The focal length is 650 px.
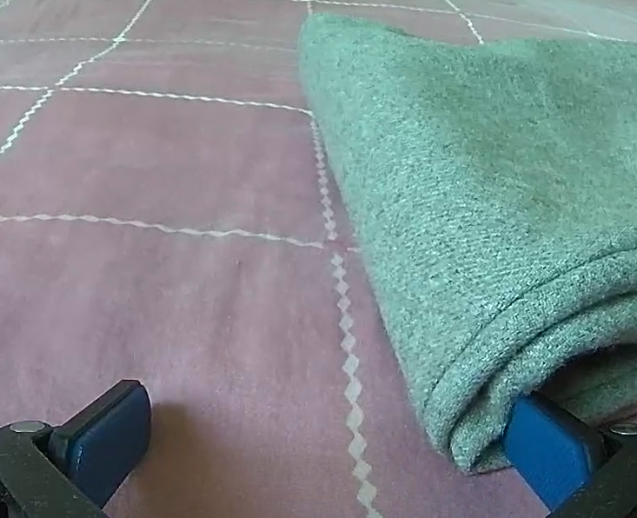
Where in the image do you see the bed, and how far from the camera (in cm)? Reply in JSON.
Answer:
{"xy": [66, 195], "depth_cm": 23.7}

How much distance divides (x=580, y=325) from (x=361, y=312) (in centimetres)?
8.1

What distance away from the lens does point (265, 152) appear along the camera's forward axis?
292mm

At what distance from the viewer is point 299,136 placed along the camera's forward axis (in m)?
0.31

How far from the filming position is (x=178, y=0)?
577 mm

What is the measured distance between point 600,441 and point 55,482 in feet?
0.28

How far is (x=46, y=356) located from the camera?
16.0 centimetres

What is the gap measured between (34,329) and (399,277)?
0.10 meters

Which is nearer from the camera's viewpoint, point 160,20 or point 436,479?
point 436,479

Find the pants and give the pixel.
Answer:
(572, 195)

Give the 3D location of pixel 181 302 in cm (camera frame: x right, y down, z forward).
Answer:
(-4.0, 1.3, 18.8)

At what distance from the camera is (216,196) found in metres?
0.25

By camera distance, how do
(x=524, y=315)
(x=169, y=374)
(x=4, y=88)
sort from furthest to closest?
(x=4, y=88), (x=169, y=374), (x=524, y=315)

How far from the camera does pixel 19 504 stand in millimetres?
75

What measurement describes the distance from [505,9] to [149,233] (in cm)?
60.8

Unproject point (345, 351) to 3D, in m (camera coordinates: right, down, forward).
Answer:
(0.007, 0.025, 0.177)

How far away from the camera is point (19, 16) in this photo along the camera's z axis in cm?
51.4

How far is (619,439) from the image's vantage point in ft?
0.32

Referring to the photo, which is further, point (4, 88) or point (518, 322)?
point (4, 88)
